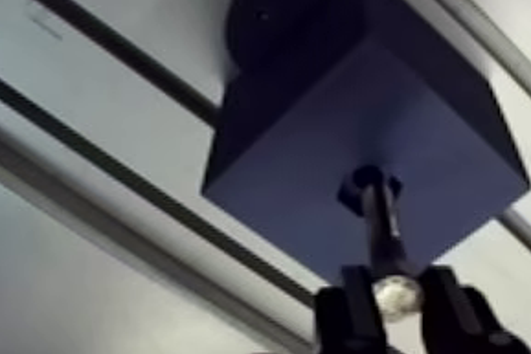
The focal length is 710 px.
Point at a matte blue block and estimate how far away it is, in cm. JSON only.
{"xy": [355, 94], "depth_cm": 19.4}
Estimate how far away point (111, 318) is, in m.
0.344
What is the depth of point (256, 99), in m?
0.230
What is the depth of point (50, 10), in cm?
25.6
